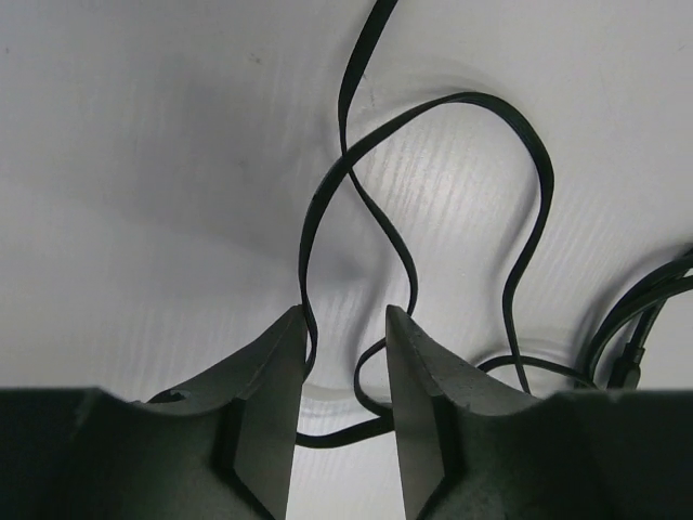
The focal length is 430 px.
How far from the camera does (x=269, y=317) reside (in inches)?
6.55

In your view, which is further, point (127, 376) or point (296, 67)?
point (127, 376)

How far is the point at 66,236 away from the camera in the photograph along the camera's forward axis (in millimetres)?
145

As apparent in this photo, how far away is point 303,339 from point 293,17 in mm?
104

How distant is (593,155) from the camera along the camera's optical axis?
16.2cm

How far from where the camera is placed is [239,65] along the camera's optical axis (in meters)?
0.134

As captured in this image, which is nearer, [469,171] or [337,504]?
[469,171]

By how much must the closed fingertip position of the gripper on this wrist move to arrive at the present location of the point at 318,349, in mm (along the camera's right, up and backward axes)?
(-11, -17, -25)

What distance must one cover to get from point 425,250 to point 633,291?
0.311ft

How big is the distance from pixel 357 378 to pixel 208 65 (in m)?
0.130

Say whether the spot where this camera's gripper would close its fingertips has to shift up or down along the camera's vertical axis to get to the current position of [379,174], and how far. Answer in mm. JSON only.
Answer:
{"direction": "up", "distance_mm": 50}

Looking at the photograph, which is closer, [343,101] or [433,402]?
[433,402]

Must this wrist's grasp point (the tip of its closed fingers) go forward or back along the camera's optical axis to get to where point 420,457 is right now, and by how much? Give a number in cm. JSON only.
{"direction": "back", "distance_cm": 6.8}

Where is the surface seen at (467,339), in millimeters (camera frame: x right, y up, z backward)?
(51, -31, -183)

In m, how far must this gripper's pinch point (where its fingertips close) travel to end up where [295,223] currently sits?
0.038

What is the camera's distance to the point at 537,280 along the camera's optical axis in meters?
0.178

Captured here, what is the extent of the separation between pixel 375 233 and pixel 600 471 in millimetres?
133

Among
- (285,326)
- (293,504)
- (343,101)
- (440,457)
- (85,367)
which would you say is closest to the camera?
(440,457)

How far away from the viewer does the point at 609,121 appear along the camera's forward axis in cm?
15.8

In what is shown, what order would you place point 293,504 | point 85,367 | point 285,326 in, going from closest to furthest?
point 285,326
point 85,367
point 293,504

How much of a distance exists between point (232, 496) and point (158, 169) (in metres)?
0.111

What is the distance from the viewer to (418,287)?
171 millimetres

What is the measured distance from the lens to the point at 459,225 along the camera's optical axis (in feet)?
0.538

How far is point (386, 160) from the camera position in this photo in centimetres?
15.1

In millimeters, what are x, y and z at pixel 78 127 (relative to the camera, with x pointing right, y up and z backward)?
(-86, 44, -134)

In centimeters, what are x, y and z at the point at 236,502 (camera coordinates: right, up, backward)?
(-1.9, -3.9, -7.0)

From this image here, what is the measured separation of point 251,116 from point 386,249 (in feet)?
0.221
